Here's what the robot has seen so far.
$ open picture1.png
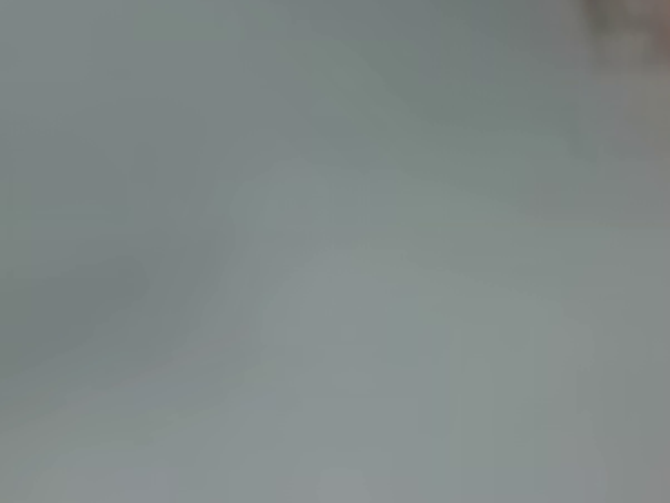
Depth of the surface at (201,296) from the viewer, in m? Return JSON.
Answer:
{"estimate_m": 0.377}
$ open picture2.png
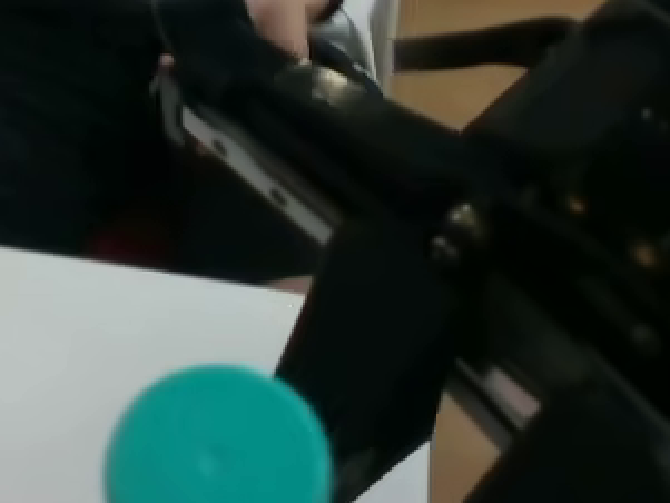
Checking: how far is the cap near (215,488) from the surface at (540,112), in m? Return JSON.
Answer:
{"estimate_m": 0.106}
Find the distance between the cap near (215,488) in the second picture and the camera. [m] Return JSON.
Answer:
{"estimate_m": 0.125}
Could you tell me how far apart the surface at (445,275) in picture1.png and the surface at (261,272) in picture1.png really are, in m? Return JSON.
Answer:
{"estimate_m": 0.052}
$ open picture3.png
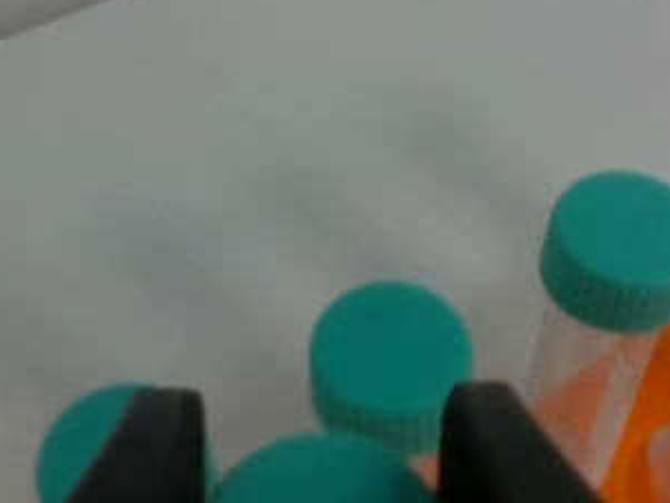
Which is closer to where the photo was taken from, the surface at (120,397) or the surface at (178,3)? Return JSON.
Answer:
{"estimate": "surface at (120,397)"}
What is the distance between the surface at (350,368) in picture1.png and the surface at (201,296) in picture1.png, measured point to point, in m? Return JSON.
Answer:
{"estimate_m": 0.047}
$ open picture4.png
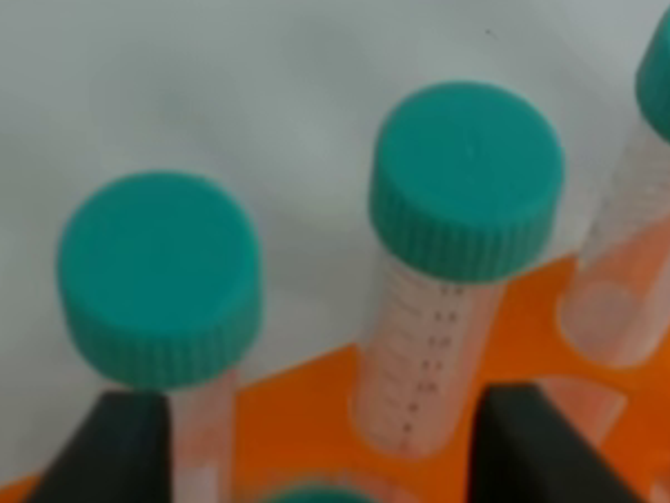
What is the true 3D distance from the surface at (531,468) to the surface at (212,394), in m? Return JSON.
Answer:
{"estimate_m": 0.051}
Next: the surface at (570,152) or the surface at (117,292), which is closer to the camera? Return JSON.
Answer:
{"estimate": "surface at (117,292)"}
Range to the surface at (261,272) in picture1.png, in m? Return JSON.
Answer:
{"estimate_m": 0.382}
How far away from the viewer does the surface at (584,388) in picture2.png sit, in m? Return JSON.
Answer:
{"estimate_m": 0.190}
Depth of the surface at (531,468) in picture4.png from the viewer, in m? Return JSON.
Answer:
{"estimate_m": 0.104}
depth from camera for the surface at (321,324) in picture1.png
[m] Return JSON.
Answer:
{"estimate_m": 0.372}
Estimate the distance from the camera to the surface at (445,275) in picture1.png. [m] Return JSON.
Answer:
{"estimate_m": 0.382}
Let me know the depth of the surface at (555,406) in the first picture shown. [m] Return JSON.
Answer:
{"estimate_m": 0.358}
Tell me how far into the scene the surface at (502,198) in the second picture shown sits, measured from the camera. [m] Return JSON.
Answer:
{"estimate_m": 0.204}
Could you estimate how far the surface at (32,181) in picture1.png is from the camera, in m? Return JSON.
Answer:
{"estimate_m": 0.402}
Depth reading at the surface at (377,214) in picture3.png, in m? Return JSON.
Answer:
{"estimate_m": 0.327}
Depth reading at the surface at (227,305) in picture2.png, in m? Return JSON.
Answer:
{"estimate_m": 0.659}
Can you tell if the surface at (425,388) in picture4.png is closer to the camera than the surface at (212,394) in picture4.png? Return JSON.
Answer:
{"estimate": false}
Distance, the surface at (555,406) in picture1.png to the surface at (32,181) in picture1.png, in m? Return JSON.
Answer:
{"estimate_m": 0.166}
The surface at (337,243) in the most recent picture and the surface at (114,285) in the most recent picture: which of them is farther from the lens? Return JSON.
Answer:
{"estimate": "surface at (337,243) in the most recent picture"}
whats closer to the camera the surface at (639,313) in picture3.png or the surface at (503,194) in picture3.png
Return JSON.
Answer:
{"estimate": "surface at (639,313) in picture3.png"}
